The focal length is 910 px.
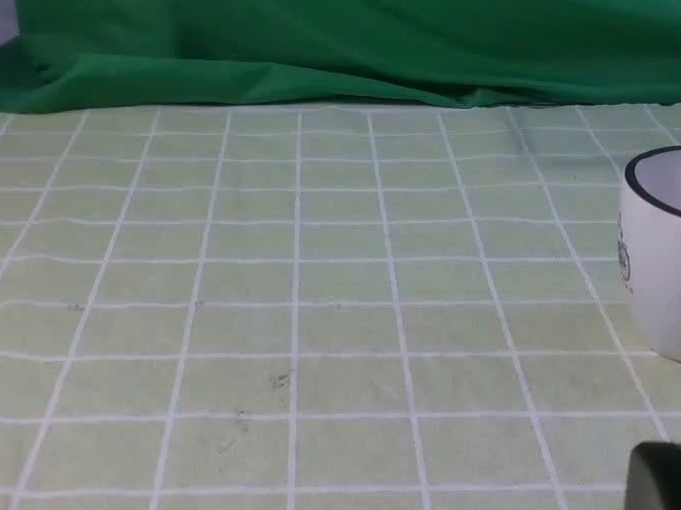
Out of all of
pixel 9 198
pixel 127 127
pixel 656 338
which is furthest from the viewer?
pixel 127 127

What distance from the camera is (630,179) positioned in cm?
37.3

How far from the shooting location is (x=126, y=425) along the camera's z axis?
356 mm

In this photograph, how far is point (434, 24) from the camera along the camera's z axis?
626 millimetres

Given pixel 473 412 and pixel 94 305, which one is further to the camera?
pixel 94 305

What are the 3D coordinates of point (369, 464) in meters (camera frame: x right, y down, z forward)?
(0.011, 0.078, 0.338)

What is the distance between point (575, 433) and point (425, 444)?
0.194 feet

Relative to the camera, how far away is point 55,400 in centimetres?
36.9

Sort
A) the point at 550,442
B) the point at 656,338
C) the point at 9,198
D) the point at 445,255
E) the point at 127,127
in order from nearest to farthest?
the point at 550,442
the point at 656,338
the point at 445,255
the point at 9,198
the point at 127,127

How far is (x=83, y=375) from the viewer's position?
383mm

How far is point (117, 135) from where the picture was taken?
1.936 ft

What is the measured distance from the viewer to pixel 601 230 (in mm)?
489

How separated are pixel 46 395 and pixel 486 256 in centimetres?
22.3

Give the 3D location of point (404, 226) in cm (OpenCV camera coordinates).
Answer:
(3.4, -1.6, 49.2)

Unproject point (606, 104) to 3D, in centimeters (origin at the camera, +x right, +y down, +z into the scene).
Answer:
(18.8, -10.6, 64.2)

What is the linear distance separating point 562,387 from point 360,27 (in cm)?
33.8

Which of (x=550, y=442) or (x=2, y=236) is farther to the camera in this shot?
(x=2, y=236)

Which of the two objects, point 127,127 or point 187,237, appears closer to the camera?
point 187,237

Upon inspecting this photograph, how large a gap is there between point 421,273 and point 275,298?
75 millimetres

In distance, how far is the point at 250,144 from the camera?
583 mm

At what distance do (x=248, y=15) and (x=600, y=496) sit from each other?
0.42m

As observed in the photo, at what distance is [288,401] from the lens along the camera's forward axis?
36.8 centimetres

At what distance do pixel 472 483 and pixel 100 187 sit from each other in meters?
0.30
